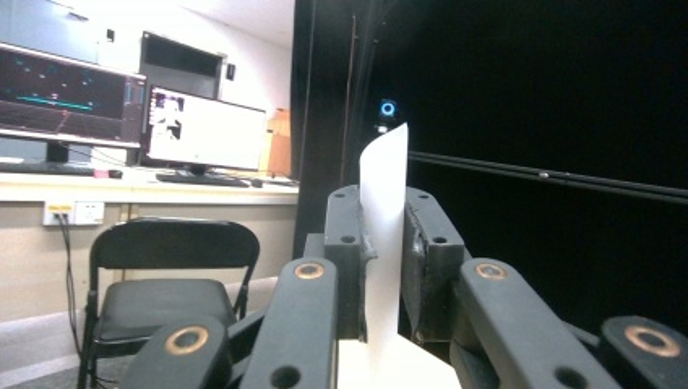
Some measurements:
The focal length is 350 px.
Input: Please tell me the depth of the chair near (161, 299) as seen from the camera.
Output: 1.18 meters
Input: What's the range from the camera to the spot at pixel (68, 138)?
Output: 1.49 meters
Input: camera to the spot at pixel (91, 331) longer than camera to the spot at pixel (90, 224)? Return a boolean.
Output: False
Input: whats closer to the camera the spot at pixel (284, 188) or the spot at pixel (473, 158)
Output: The spot at pixel (473, 158)
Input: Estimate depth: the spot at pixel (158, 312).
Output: 1.10 meters
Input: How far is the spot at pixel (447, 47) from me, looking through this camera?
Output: 1.49 meters
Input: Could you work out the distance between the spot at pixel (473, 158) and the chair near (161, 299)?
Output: 1.26 meters
